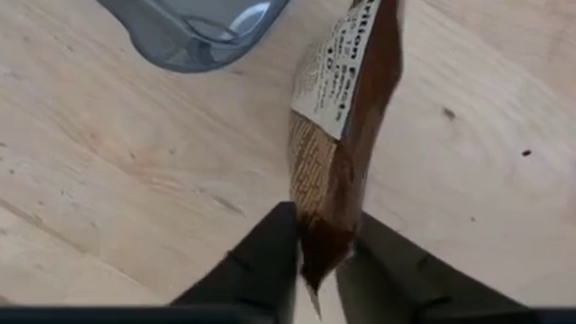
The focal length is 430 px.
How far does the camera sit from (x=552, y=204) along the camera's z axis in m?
0.215

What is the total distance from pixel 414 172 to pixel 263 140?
7.4 centimetres

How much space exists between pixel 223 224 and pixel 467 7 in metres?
0.153

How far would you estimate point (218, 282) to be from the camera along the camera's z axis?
0.214 feet

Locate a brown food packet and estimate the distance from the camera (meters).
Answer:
(342, 114), 0.094 meters

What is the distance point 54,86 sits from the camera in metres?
0.200

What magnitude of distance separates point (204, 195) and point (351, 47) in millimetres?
135

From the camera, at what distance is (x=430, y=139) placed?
8.16 inches

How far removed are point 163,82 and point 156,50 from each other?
15 mm

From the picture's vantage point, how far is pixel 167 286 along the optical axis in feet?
0.731

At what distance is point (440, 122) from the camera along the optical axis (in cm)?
20.6

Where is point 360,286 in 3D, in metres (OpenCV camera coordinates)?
(0.013, 0.023, 0.082)

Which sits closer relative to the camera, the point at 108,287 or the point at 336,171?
the point at 336,171

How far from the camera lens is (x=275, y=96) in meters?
0.202

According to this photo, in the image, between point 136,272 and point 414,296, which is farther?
point 136,272

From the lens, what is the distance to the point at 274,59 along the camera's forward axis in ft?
0.651

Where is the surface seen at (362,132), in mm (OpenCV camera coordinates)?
(14, -6, 85)
